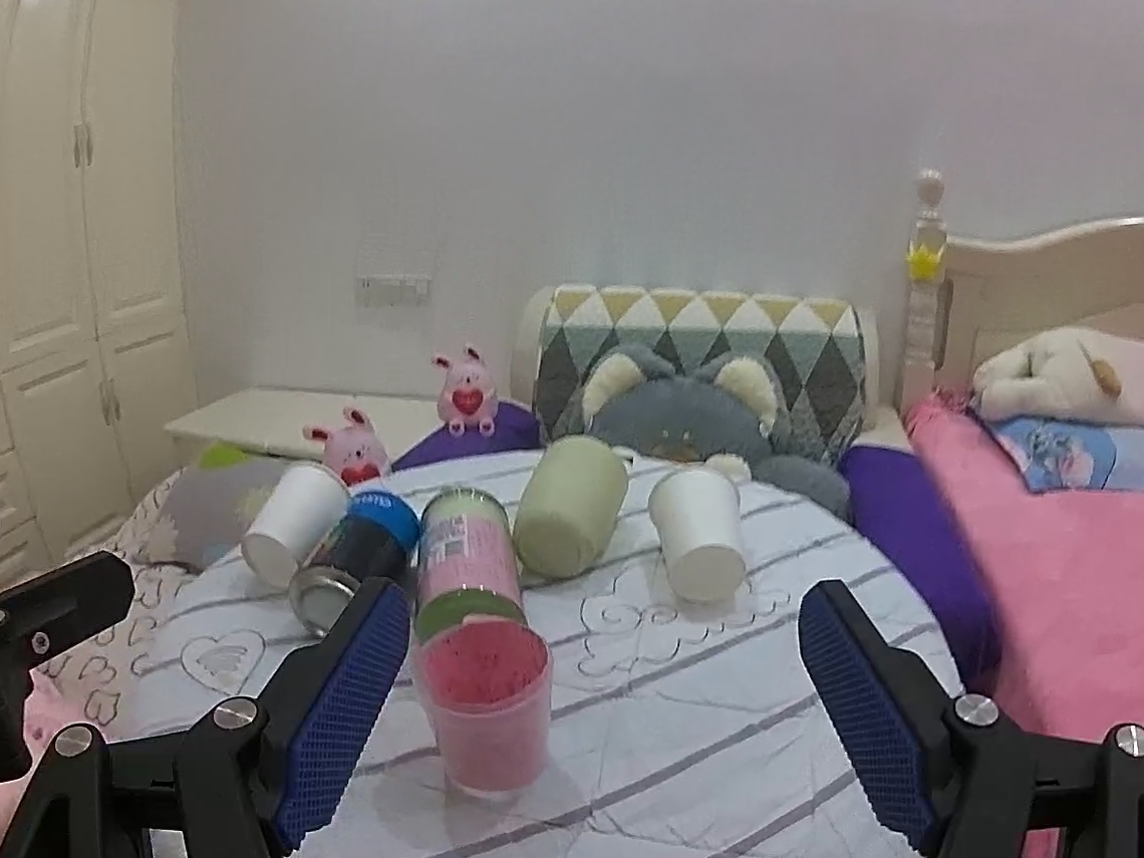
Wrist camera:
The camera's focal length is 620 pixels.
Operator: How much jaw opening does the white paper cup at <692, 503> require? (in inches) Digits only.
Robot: 2.3
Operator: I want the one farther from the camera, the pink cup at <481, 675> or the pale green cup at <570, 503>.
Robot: pale green cup
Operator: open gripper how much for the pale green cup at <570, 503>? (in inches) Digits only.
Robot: 2.9
